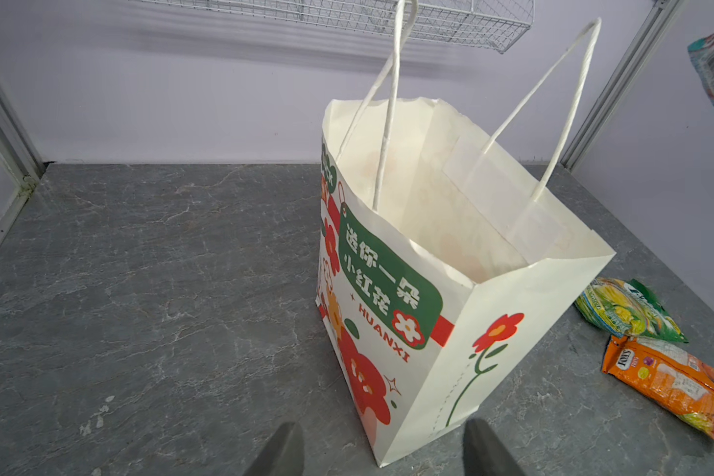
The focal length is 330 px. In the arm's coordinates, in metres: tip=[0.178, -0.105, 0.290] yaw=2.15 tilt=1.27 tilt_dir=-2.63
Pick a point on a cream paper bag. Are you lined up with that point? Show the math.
Cream paper bag: at (410, 295)
Going straight down, the gripper lands: below the picture
Error right in the picture ~ 0.031 m
Error up in the picture ~ 0.091 m
Picture right, in the arm's axes = (cos(yaw), sin(yaw)) = (cos(2.15), sin(2.15)) = (-0.547, 0.837)
Picture up, in the arm's axes = (-sin(yaw), cos(yaw)) = (-0.837, -0.547)
Move = error right * picture right + error up * picture up = 0.031 * (-0.547, 0.837) + 0.091 * (-0.837, -0.547) = (-0.093, -0.024) m
Target = tip + move = (0.178, -0.105) + (-0.093, -0.024) = (0.085, -0.129) m
Length of the move = sqrt((-0.093)**2 + (-0.024)**2) = 0.096 m
Lined up (within 0.02 m)? 0.096 >= 0.02, so no
